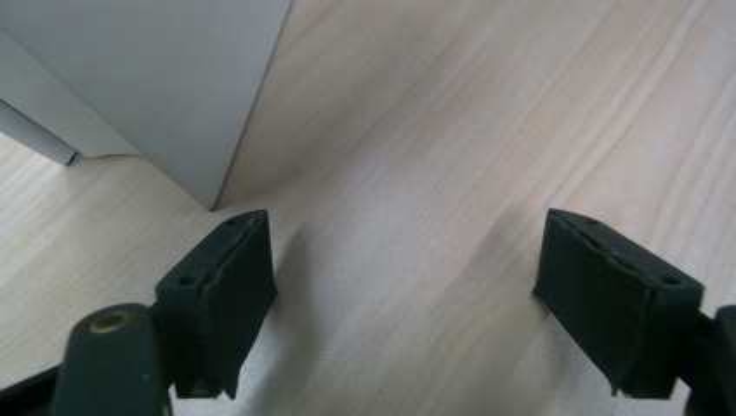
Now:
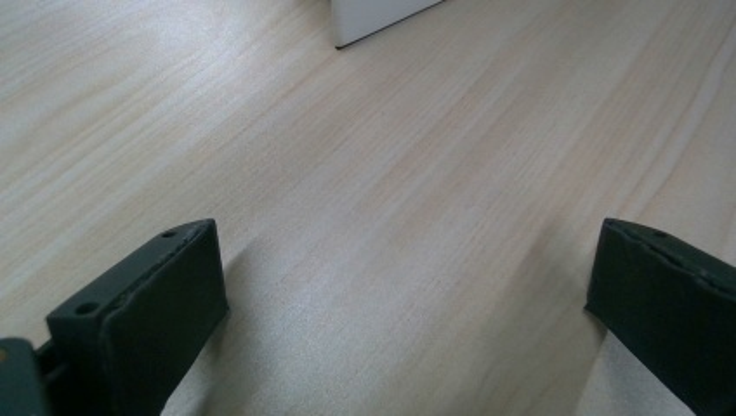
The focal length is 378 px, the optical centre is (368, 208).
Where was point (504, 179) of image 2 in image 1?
[464, 144]
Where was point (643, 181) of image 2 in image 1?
[596, 142]
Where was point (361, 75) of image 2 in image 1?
[332, 45]
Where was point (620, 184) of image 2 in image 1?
[574, 146]
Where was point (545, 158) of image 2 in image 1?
[505, 122]
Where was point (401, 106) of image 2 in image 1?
[370, 75]
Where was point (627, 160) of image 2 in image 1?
[583, 122]
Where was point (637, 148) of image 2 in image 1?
[595, 109]
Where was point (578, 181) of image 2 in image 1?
[534, 143]
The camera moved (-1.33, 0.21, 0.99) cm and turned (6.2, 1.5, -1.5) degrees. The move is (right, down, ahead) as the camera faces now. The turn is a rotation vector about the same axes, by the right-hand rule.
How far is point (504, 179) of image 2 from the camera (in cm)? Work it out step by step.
Same point in image 1: (464, 144)
Lens distortion: small
With the camera's turn undone = (464, 144) rotated by (-6.2, -1.5, 1.5) degrees = (454, 188)
Disparity in x = 454 - 504 = -50 px
Pixels from centre = 454 - 368 = 86 px
Depth = (focal length · move right - pixels from centre · move ahead) / disparity = (378 · (-1.33) - 86 · 0.99) / (-50) = (-502.74 - 85.14) / (-50) = -587.88 / (-50) = 11.8 cm
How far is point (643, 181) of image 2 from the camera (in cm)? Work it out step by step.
Same point in image 1: (596, 142)
Lens distortion: small
With the camera's turn undone = (596, 142) rotated by (-6.2, -1.5, 1.5) degrees = (581, 190)
Disparity in x = 581 - 643 = -62 px
Pixels from centre = 581 - 368 = 213 px
Depth = (focal length · move right - pixels from centre · move ahead) / disparity = (378 · (-1.33) - 213 · 0.99) / (-62) = (-502.74 - 210.87) / (-62) = -713.61 / (-62) = 11.5 cm
